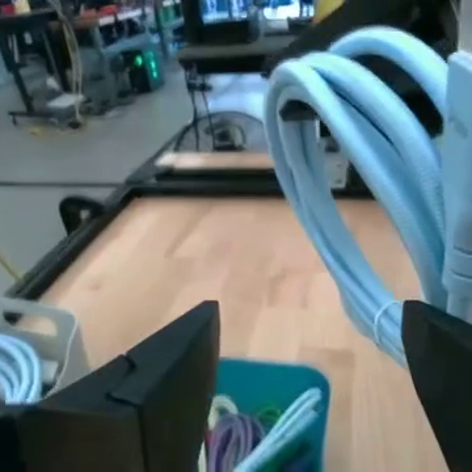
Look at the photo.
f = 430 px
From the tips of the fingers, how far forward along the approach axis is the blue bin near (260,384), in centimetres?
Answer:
14.5 cm
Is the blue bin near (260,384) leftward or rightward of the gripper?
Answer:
left
